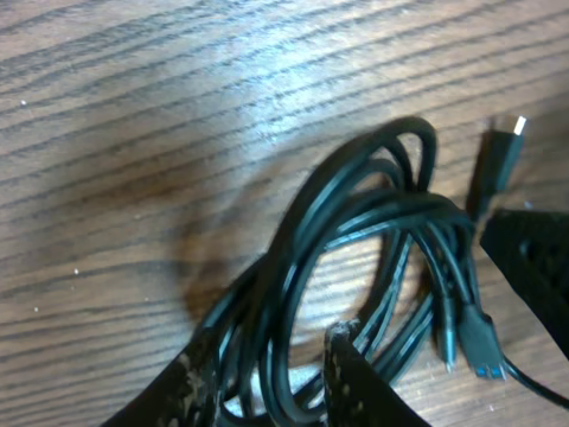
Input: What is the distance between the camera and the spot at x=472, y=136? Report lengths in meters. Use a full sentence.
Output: From the look of it, the spot at x=472, y=136 is 0.157 metres from the camera.
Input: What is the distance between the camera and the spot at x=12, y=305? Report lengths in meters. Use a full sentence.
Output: From the look of it, the spot at x=12, y=305 is 0.132 metres from the camera.
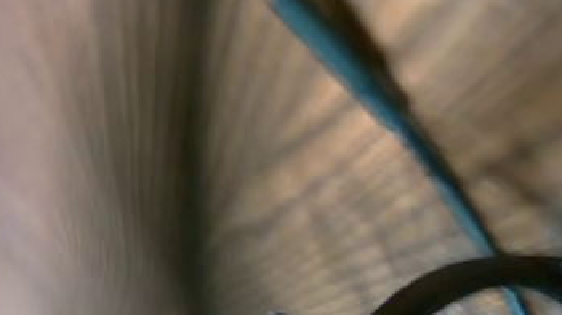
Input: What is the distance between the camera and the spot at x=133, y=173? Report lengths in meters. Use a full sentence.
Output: From the look of it, the spot at x=133, y=173 is 0.251 metres from the camera.
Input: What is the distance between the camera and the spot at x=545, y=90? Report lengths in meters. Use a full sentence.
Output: From the look of it, the spot at x=545, y=90 is 0.085 metres from the camera.
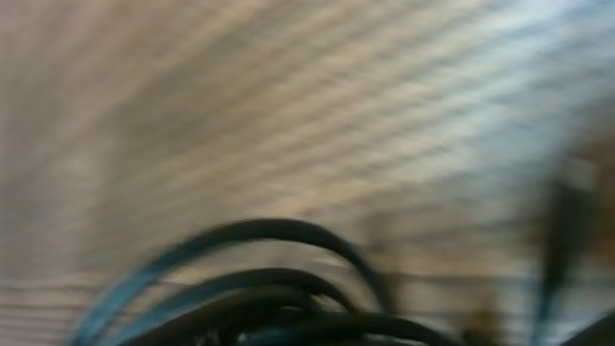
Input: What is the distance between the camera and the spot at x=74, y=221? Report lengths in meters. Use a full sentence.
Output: From the look of it, the spot at x=74, y=221 is 0.227 metres from the camera.
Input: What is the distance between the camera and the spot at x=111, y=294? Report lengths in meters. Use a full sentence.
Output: From the look of it, the spot at x=111, y=294 is 0.218 metres from the camera.
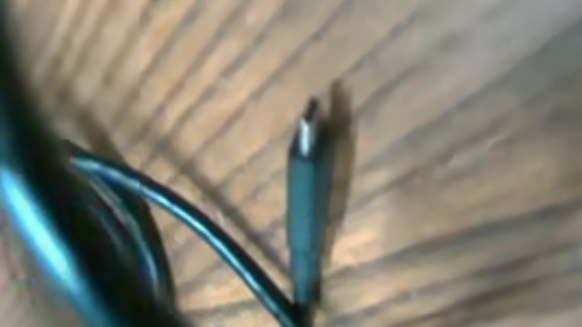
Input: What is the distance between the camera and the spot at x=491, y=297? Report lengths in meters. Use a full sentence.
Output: From the look of it, the spot at x=491, y=297 is 0.126 metres from the camera.
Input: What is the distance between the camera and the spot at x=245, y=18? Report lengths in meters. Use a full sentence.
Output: From the look of it, the spot at x=245, y=18 is 0.134 metres from the camera.
